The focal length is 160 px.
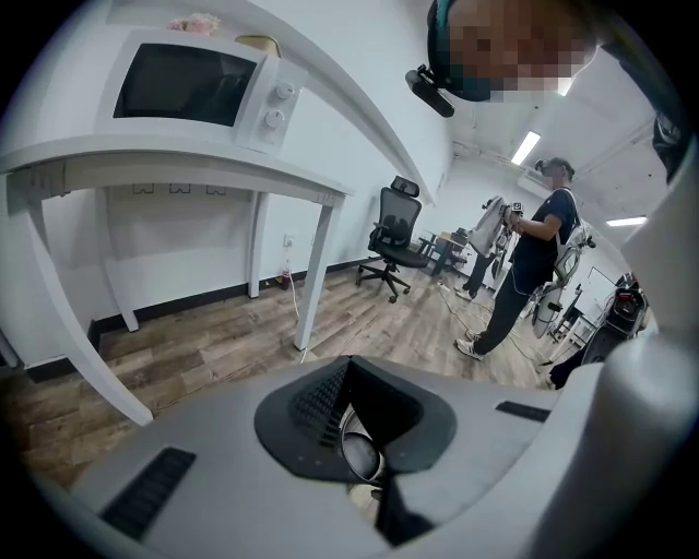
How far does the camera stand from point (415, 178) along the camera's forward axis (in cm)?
228.6

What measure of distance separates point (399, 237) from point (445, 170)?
3.144m

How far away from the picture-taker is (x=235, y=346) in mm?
656

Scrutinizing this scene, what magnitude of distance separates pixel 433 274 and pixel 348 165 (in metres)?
2.613

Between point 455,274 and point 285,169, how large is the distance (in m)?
4.631

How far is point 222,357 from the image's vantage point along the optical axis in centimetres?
58.0

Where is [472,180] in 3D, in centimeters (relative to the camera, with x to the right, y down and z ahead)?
(336.1, -256.2, 343.4)

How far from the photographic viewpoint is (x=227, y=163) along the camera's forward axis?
0.213 m

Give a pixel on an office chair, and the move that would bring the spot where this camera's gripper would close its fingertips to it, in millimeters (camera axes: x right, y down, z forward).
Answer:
(394,236), offset (528, -499, 1680)

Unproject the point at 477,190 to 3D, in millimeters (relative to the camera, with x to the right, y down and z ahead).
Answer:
(3472, -2274, 3416)

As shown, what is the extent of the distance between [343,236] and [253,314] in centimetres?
108.6

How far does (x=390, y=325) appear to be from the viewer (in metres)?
1.181

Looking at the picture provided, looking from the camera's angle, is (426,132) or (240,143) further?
(426,132)

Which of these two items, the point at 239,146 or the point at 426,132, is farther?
the point at 426,132

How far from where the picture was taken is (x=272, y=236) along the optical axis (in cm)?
97.9

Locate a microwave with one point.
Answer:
[192, 82]

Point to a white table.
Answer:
(164, 164)

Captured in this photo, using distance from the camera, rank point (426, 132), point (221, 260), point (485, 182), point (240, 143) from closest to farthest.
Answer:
point (240, 143)
point (221, 260)
point (426, 132)
point (485, 182)

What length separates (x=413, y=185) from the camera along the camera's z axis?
5.418ft

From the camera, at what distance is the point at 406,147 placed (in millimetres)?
1442
